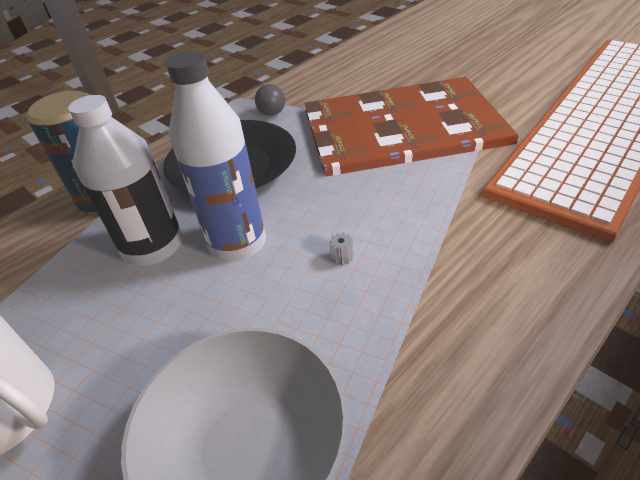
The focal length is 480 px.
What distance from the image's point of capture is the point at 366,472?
0.32 meters

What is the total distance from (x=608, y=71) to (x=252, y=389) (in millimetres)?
633

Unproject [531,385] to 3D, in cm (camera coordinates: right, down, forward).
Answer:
(15.8, 10.9, 35.6)

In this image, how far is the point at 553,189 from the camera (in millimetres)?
487

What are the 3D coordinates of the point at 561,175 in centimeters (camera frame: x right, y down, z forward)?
(25.4, -6.8, 50.2)

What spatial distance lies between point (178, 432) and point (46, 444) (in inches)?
4.09

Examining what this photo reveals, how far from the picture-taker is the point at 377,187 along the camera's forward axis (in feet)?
1.77

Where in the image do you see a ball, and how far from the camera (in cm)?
(270,99), 64.2 cm

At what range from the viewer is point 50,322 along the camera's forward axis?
43.7 centimetres

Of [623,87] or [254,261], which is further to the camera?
[623,87]

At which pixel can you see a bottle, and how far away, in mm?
(213, 161), 392 mm

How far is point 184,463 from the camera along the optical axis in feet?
1.08

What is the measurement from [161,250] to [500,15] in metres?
0.75

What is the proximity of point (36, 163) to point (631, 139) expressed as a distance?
211.1 centimetres

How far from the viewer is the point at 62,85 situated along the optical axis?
98.84 inches

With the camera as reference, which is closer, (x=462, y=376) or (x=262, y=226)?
(x=462, y=376)

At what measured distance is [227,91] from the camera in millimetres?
2304

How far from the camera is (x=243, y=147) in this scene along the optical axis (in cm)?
41.0

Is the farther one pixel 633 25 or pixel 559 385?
pixel 633 25
